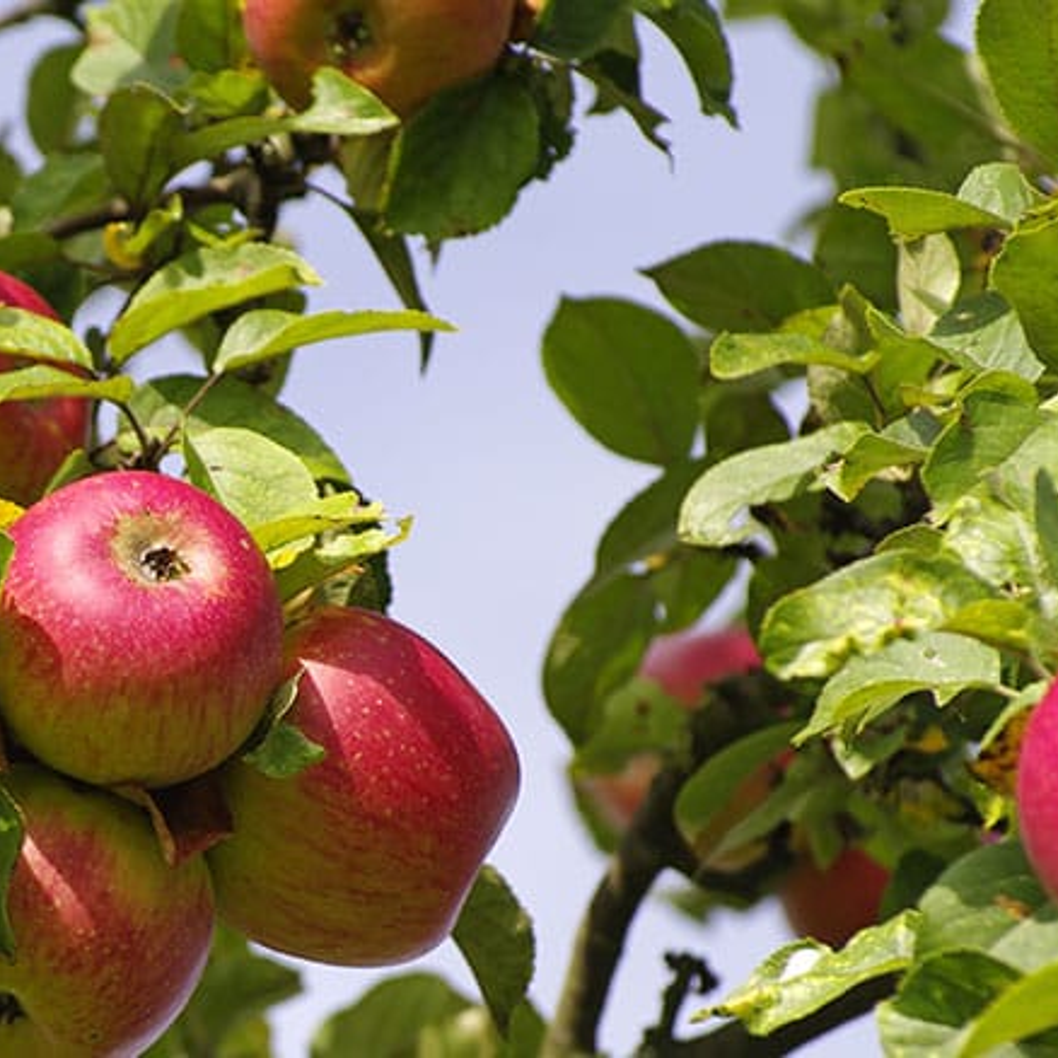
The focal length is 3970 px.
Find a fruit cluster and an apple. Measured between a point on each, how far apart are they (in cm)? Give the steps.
Fruit cluster: pixel (61, 655), depth ≈ 87.9 cm
Apple: pixel (365, 800), depth ≈ 92.0 cm
Difference in the image plane ≈ 7.7 cm
Depth difference = 92.0 - 87.9 = 4.1 cm
Distance = √(difference in the image plane² + depth difference²) = √(7.7² + 4.1²) = 8.7 cm
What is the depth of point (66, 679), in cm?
87.8
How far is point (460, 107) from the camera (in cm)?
109.5
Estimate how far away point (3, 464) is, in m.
1.010
